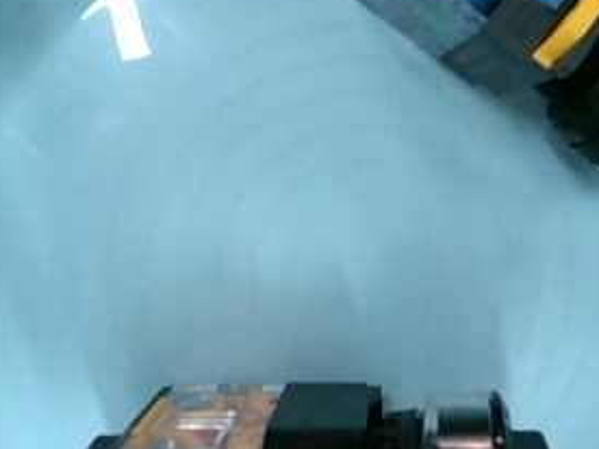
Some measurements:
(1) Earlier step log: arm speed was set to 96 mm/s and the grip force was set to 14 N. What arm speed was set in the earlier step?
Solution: The arm speed was set to 96 mm/s.
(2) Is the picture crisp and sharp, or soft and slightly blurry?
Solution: Soft and slightly blurry
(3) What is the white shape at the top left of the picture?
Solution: A number one
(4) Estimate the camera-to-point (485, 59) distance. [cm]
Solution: I'd estimate 15.0 centimetres.
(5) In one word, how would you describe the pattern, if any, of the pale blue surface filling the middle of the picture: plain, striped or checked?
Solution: Plain
